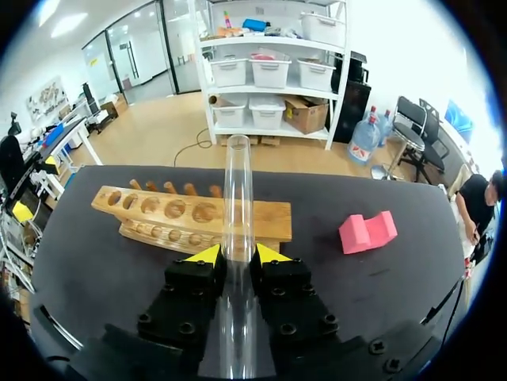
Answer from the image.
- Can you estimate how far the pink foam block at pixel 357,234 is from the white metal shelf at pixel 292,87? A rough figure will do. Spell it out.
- One hundred twenty-seven centimetres
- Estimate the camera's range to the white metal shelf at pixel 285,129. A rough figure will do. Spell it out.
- One hundred forty-four centimetres
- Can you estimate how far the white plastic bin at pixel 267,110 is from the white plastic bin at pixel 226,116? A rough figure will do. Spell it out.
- Thirty-six centimetres
